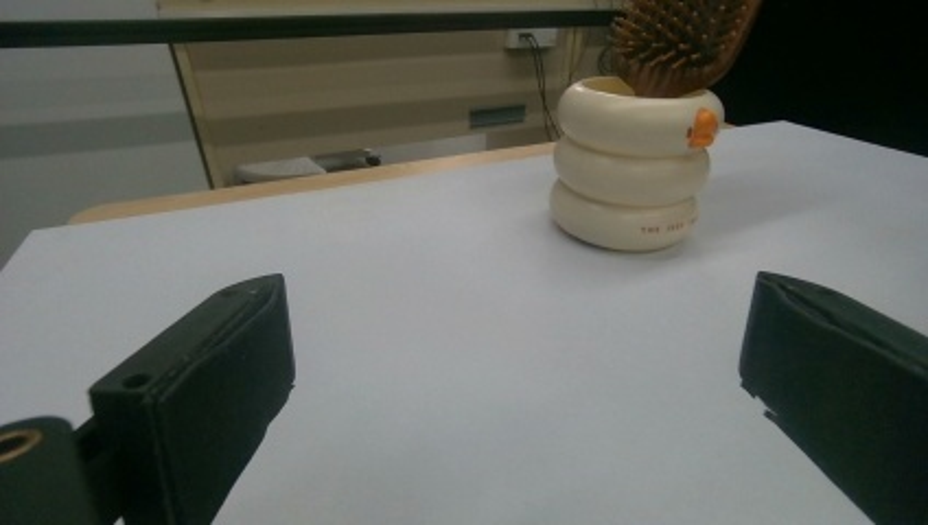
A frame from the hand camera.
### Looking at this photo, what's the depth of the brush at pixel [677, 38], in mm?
281 mm

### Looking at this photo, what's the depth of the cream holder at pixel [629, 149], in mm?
278 mm

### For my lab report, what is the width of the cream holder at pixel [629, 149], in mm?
96 mm

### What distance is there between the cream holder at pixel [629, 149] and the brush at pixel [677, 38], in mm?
74 mm

